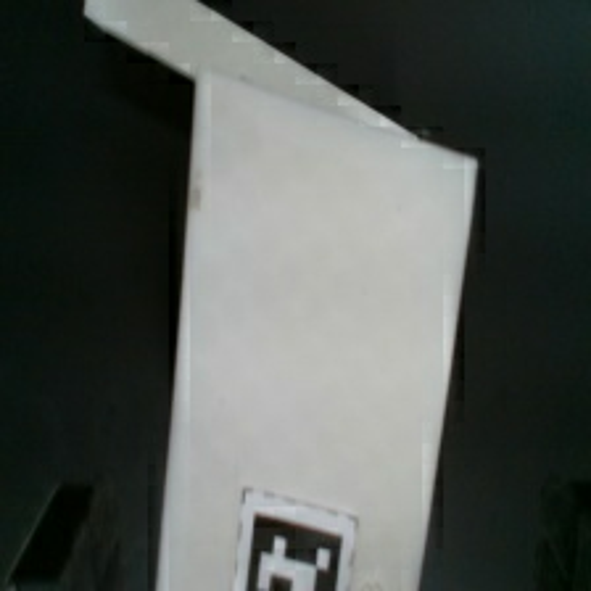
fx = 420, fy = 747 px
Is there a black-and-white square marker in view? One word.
Yes
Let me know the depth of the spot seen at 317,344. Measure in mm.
about 86 mm
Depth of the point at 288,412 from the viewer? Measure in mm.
about 87 mm
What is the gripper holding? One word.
Nothing
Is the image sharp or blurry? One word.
Blurry
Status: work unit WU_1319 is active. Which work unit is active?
The active work unit is WU_1319.
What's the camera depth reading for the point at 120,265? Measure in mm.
about 244 mm
